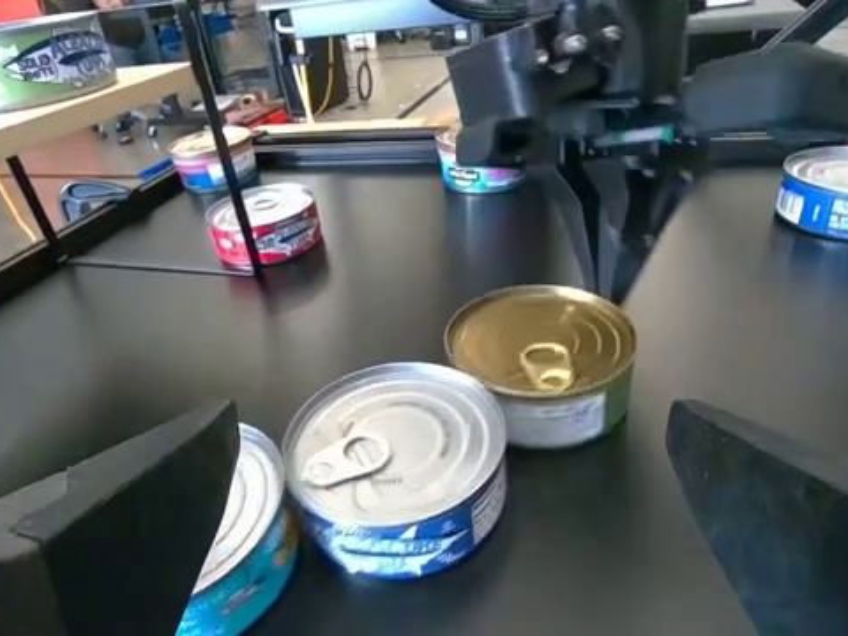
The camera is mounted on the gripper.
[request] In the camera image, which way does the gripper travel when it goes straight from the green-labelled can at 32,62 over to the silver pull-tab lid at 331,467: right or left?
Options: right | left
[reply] right
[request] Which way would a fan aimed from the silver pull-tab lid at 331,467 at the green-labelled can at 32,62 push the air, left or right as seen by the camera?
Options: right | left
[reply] left
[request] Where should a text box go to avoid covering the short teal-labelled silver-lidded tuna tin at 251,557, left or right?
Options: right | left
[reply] right
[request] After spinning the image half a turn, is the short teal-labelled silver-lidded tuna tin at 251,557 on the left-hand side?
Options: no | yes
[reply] no
